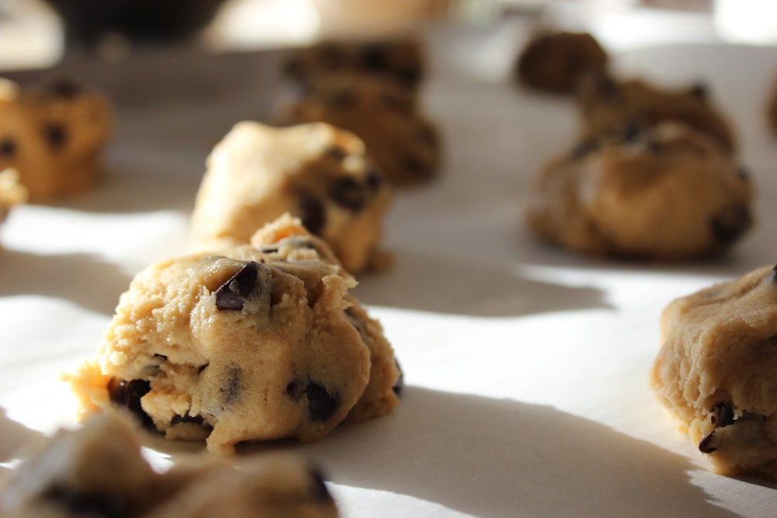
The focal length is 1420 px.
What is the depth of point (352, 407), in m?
0.205
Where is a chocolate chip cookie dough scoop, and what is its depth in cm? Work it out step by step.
Position in the image: (245, 345)
Opposite edges: (65, 375), (385, 338)
Size in the image = sqrt((385 - 65)^2 + (375 - 338)^2) = 322 px
True size: about 4.5 cm
Depth = focal length * true size / size in the image = 1420 * 4.5 / 322 = 19.8 cm
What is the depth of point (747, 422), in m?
0.199
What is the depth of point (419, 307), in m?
0.265
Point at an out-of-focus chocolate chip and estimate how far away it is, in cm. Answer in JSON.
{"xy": [130, 396], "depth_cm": 20.0}
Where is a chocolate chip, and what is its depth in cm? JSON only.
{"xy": [239, 287], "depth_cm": 19.4}
